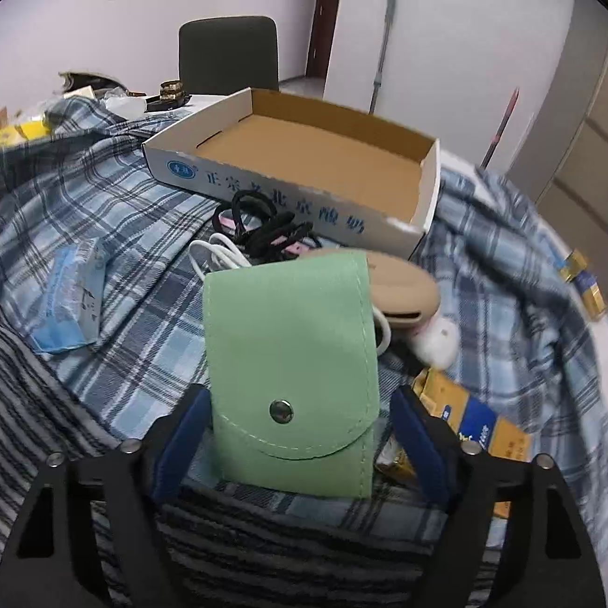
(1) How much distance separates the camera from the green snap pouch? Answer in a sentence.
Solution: From where the picture was taken, the green snap pouch is about 10.4 centimeters away.
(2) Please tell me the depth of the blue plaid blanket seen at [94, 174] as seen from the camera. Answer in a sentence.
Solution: The z-distance from the camera to the blue plaid blanket is 23.5 centimeters.
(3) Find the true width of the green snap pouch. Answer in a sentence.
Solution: A grasp on the green snap pouch requires a jaw opening of about 6.4 centimeters.
